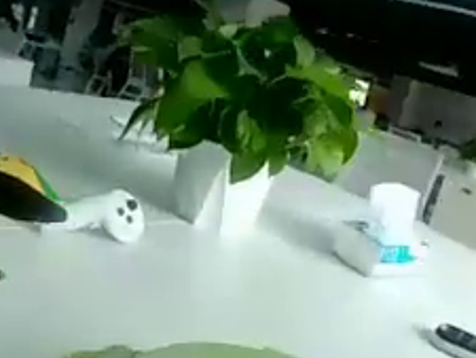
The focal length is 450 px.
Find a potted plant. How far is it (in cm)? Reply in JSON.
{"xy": [250, 102], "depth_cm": 54.9}
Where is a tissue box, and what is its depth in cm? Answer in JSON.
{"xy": [377, 259], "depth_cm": 60.5}
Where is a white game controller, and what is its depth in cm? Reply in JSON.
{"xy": [115, 212], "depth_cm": 52.6}
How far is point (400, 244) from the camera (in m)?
0.625
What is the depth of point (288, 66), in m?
0.525
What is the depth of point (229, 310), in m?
0.447
